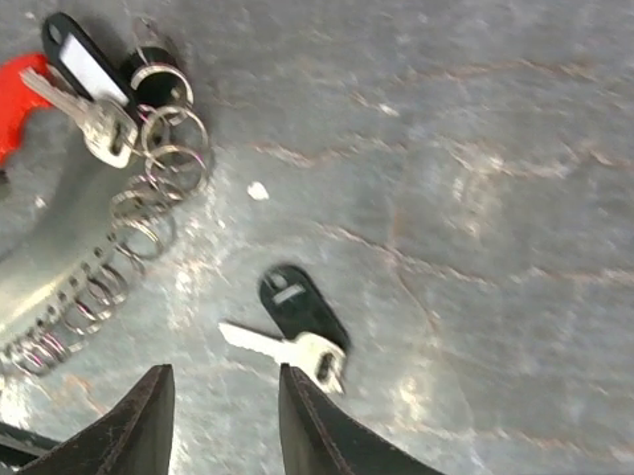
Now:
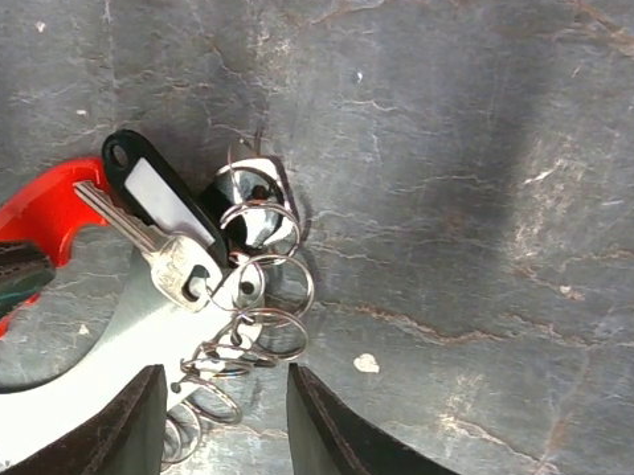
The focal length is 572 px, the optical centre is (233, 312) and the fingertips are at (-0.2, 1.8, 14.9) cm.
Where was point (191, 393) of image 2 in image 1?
[124, 239]
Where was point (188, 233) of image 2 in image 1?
[110, 98]
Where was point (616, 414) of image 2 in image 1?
[432, 201]
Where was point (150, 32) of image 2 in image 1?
out of view
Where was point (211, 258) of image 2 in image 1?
[128, 117]
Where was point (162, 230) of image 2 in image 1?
[89, 99]
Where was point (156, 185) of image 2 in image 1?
[83, 58]
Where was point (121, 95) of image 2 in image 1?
out of view
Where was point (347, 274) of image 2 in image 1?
[236, 120]
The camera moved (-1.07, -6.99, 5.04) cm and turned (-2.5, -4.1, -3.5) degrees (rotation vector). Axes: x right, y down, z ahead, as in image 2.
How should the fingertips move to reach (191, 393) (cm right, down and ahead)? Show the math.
Match in image 1: (124, 239)
Lens distortion: small
Corrected for the turn = (124, 239) rotated by (2.5, 4.1, 3.5) degrees = (171, 209)
Parallax in y = 209 - 393 = -184 px
Pixels from centre = 209 - 312 = -103 px
Depth = (focal length · move down - pixels from centre · move ahead) / parallax = (572 · (-6.99) - (-103) · 5.04) / (-184) = (-3998.28 - (-519.12)) / (-184) = -3479.16 / (-184) = 18.9 cm
Right of the camera = (x - centre x) · depth / focal length = (191 - 233) · 18.9 / 572 = -1.4 cm
Down from the camera = (y - centre y) · depth / focal length = (393 - 312) · 18.9 / 572 = 2.7 cm
Offset = (right, down, depth) - fingertips = (-1.4, 2.7, 18.9) - (-0.2, 1.8, 14.9) = (-1.2, 0.9, 4.0) cm
Between the fingers? no
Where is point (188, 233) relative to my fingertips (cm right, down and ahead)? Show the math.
Match in image 1: (110, 98)
Lens distortion: small
Corrected for the turn = (110, 98) rotated by (2.5, 4.1, 3.5) degrees = (164, 66)
Parallax in y = 66 - 233 = -167 px
Pixels from centre = 66 - 312 = -246 px
Depth = (focal length · move down - pixels from centre · move ahead) / parallax = (572 · (-6.99) - (-246) · 5.04) / (-167) = (-3998.28 - (-1239.84)) / (-167) = -2758.44 / (-167) = 16.5 cm
Right of the camera = (x - centre x) · depth / focal length = (188 - 233) · 16.5 / 572 = -1.3 cm
Down from the camera = (y - centre y) · depth / focal length = (233 - 312) · 16.5 / 572 = -2.3 cm
Offset = (right, down, depth) - fingertips = (-1.3, -2.3, 16.5) - (-0.2, 1.8, 14.9) = (-1.1, -4.1, 1.6) cm
Between the fingers? no
